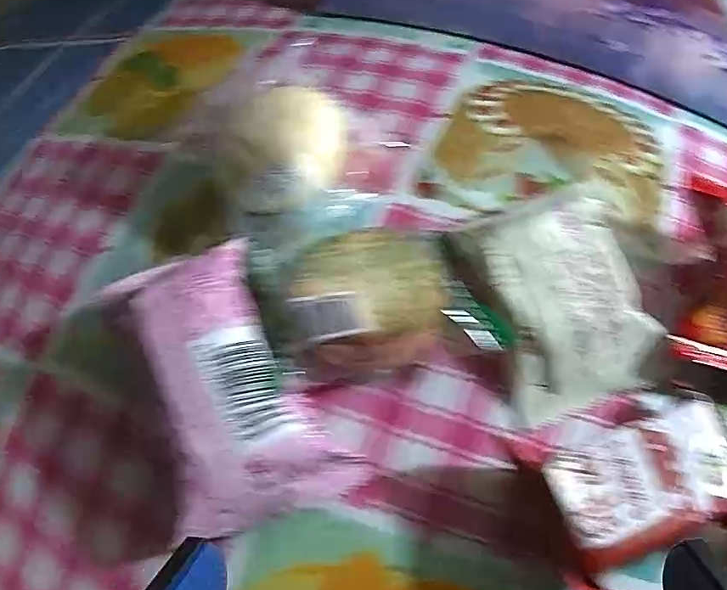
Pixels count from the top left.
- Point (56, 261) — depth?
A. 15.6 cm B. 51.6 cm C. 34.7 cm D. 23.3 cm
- D
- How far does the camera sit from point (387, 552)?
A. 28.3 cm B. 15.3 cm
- B
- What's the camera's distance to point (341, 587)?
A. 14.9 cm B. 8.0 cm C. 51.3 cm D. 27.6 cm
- A
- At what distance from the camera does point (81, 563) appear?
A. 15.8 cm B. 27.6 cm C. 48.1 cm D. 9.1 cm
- A
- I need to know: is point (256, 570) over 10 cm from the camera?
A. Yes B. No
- A
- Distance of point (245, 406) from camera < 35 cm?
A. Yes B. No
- A
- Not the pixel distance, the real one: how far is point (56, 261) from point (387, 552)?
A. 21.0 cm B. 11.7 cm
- A
